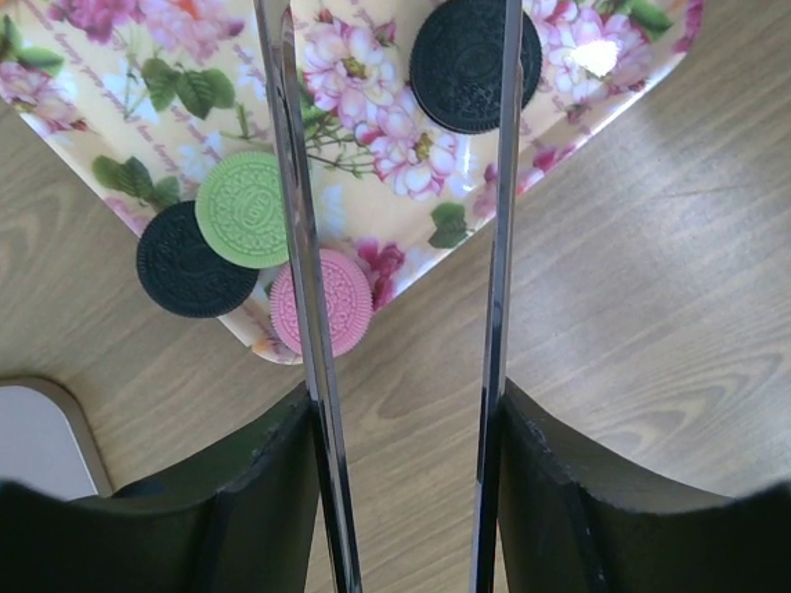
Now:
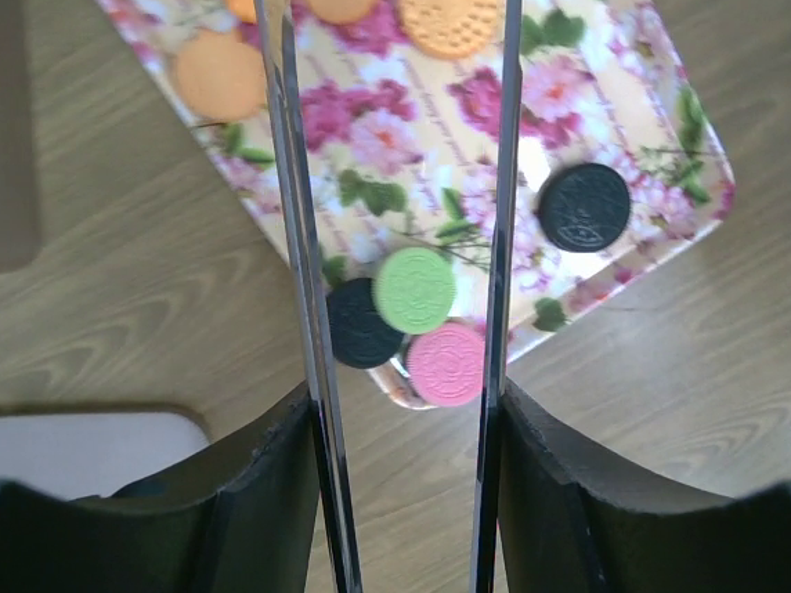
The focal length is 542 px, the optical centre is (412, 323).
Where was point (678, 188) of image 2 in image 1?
[622, 16]
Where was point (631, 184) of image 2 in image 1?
[545, 20]
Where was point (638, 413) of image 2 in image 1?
[600, 349]
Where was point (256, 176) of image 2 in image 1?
[43, 84]
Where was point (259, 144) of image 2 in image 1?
[40, 42]
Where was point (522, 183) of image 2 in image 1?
[385, 42]
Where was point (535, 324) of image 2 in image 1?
[432, 240]
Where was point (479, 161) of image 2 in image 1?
[318, 18]
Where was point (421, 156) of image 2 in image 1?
[238, 25]
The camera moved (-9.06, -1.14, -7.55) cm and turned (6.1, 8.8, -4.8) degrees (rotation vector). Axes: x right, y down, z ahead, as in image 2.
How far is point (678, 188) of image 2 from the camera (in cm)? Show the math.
In image 1: (622, 16)
Lens distortion: small
Corrected for the turn = (622, 16) rotated by (-6.1, -8.8, 4.8) degrees = (543, 113)
Parallax in x = 543 - 678 = -135 px
Pixels from centre = 543 - 412 = 131 px
Depth = (focal length · move right - pixels from centre · move ahead) / parallax = (542 · (-9.06) - 131 · (-7.55)) / (-135) = (-4910.52 - (-989.05)) / (-135) = -3921.47 / (-135) = 29.0 cm
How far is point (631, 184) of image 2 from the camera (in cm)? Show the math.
In image 1: (545, 20)
Lens distortion: small
Corrected for the turn = (545, 20) rotated by (-6.1, -8.8, 4.8) degrees = (475, 106)
Parallax in x = 475 - 631 = -156 px
Pixels from centre = 475 - 412 = 63 px
Depth = (focal length · move right - pixels from centre · move ahead) / parallax = (542 · (-9.06) - 63 · (-7.55)) / (-156) = (-4910.52 - (-475.65)) / (-156) = -4434.87 / (-156) = 28.4 cm
